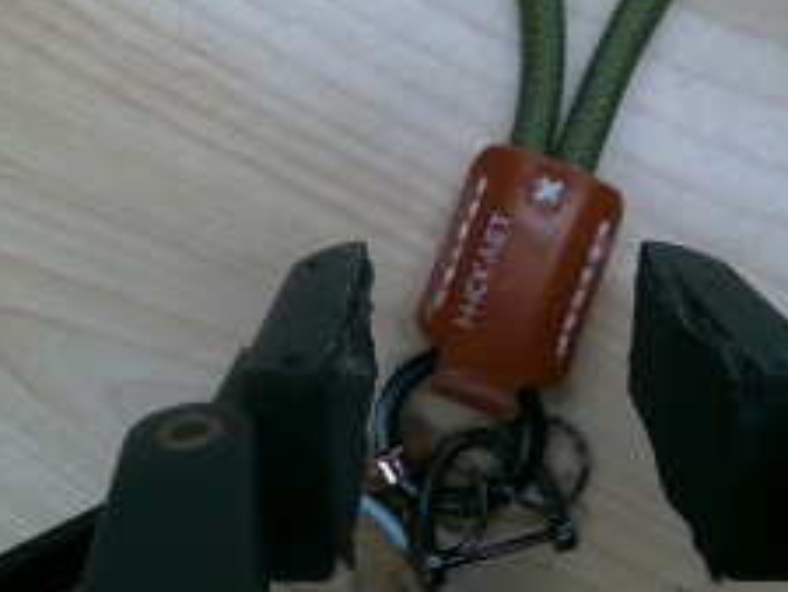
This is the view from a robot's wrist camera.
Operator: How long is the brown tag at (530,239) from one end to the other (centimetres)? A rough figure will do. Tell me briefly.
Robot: Approximately 4 cm.
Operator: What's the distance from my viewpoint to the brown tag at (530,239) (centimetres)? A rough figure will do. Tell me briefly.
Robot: Estimated at 11 cm.
